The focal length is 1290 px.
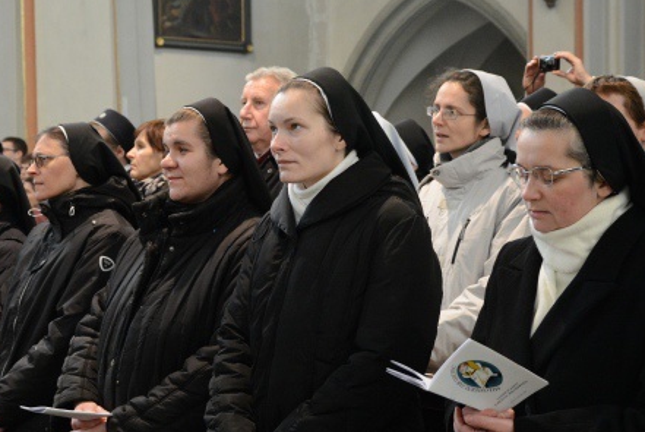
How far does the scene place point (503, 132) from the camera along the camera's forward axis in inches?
171

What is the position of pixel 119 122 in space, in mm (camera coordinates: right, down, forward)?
(-1200, -553, 7591)

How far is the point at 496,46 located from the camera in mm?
16282

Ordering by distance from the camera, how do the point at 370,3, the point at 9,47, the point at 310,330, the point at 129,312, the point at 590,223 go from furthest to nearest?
the point at 370,3
the point at 9,47
the point at 129,312
the point at 310,330
the point at 590,223

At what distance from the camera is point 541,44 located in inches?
506

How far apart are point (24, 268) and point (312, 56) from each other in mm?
11455

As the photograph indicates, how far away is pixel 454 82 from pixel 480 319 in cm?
141

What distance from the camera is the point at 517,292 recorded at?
3012 millimetres

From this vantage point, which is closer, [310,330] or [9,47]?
[310,330]

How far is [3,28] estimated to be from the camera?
12.0 meters

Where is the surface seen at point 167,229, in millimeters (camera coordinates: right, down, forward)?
(-495, 42, 4115)

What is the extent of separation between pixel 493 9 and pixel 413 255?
11.3 metres

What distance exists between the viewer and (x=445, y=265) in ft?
13.6

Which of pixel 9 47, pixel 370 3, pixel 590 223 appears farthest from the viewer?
pixel 370 3

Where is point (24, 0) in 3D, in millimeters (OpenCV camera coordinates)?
(-2781, -2004, 11963)

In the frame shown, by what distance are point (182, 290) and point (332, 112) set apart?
0.78 metres

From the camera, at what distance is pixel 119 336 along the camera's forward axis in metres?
4.03

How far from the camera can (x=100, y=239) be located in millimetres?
4676

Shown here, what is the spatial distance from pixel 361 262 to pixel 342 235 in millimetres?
101

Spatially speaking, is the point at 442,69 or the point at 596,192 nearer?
the point at 596,192

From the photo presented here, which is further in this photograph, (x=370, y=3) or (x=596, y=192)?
(x=370, y=3)

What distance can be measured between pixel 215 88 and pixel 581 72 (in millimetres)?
10224

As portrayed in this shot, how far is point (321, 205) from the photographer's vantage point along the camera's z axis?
11.5ft
